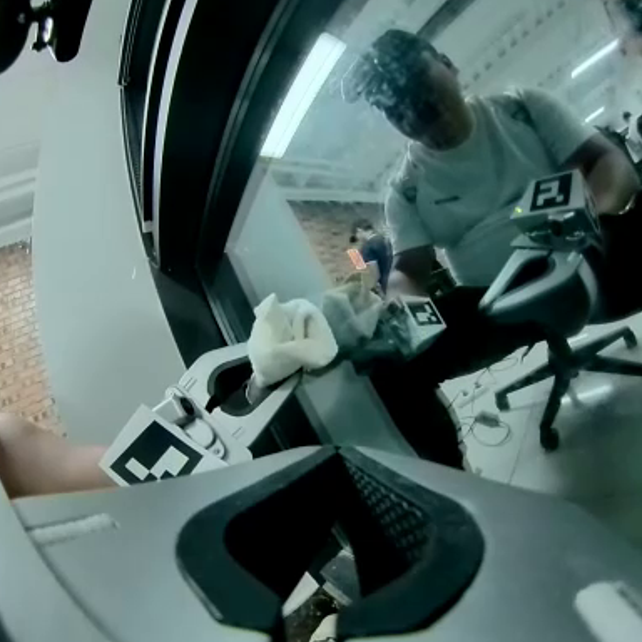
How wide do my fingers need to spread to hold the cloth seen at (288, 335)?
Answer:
Best guess: 78 millimeters.
